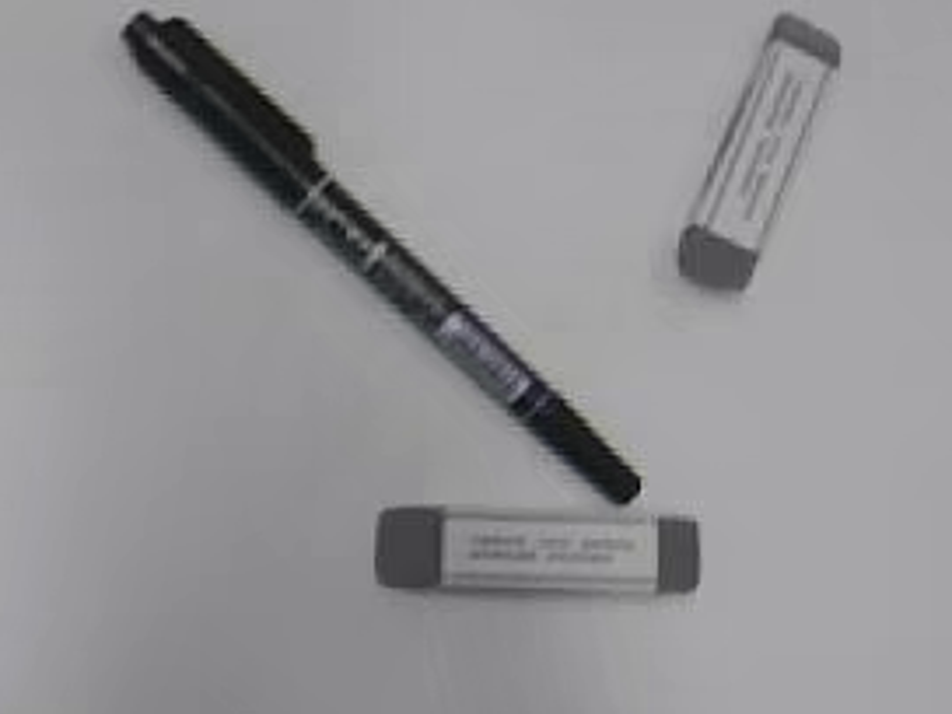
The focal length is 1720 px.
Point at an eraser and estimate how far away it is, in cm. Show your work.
Pixel: (729, 222)
Opposite edges: (704, 286), (810, 27)
Size in pixels = sqrt((810 - 704)^2 + (286 - 27)^2) = 280 px
Actual size ≈ 6.1 cm
Distance = focal length * actual size / size in pixels = 1720 * 6.1 / 280 = 37.5 cm
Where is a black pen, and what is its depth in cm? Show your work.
Pixel: (264, 138)
Opposite edges: (138, 19), (632, 495)
Size in pixels = sqrt((632 - 138)^2 + (495 - 19)^2) = 686 px
Actual size ≈ 13.7 cm
Distance = focal length * actual size / size in pixels = 1720 * 13.7 / 686 = 34.3 cm
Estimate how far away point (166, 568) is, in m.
0.34
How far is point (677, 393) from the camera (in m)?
0.36
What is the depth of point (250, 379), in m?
0.34
